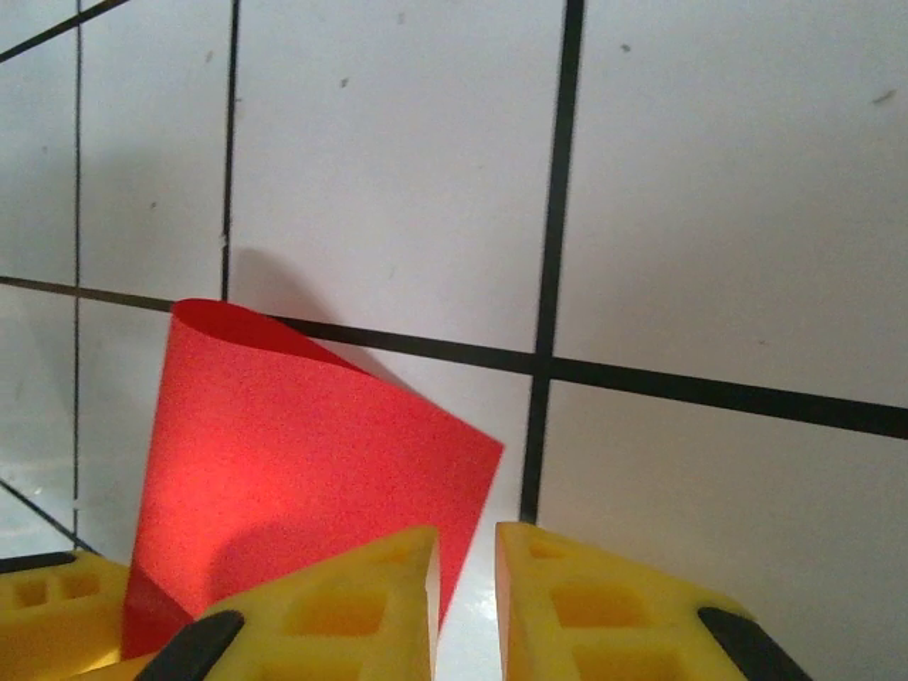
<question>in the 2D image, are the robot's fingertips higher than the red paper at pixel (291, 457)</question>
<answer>no</answer>
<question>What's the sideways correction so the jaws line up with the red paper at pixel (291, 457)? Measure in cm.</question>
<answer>4.0 centimetres to the left</answer>
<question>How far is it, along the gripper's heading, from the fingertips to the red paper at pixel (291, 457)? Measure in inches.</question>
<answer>about 1.4 inches</answer>
